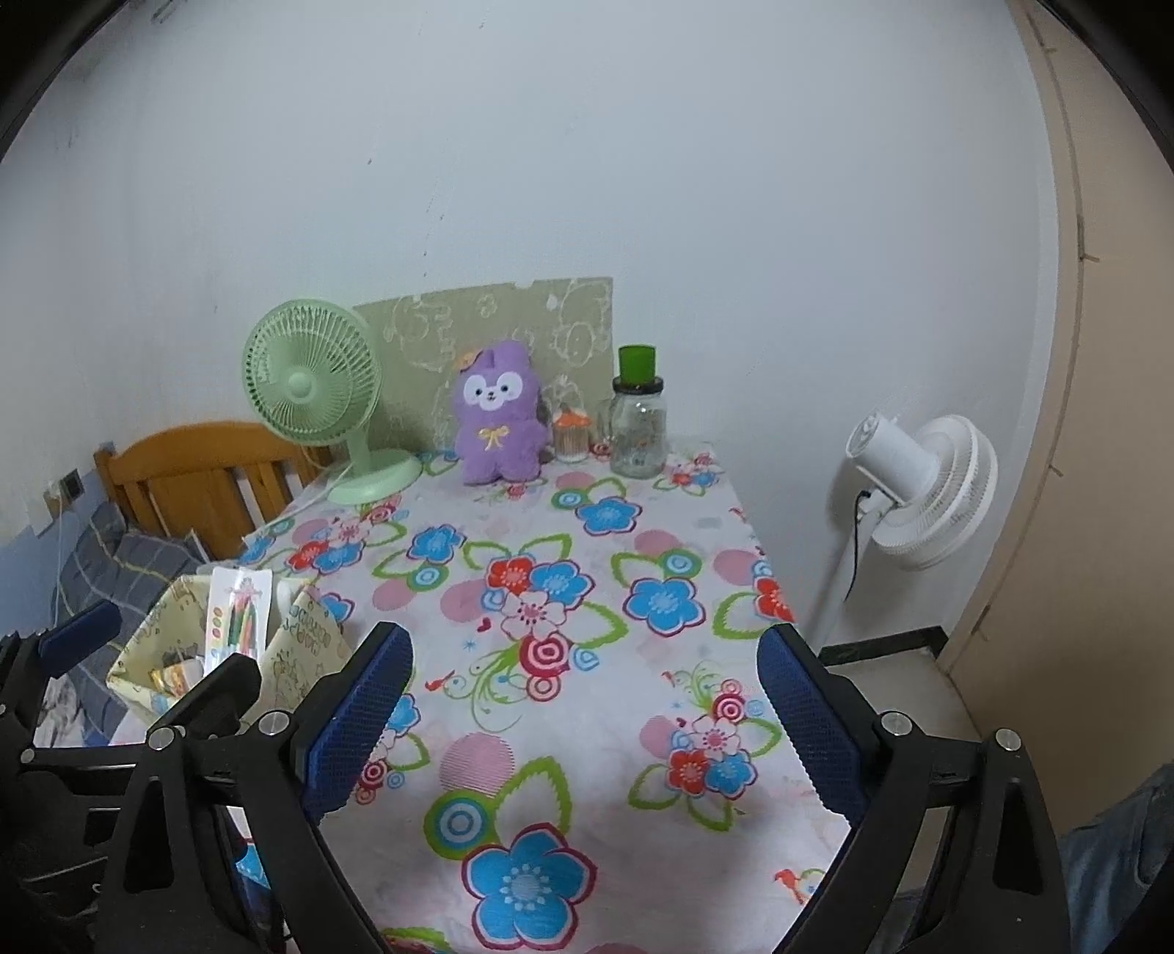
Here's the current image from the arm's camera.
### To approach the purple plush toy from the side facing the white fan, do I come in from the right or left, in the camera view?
right

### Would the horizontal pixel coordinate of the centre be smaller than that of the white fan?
yes

